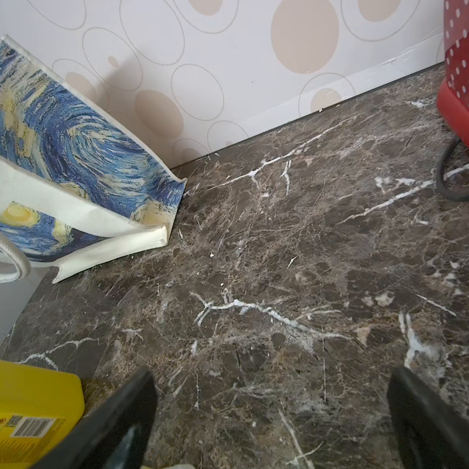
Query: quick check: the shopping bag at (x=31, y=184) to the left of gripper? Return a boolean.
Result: true
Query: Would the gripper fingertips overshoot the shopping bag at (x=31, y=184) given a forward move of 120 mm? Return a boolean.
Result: false
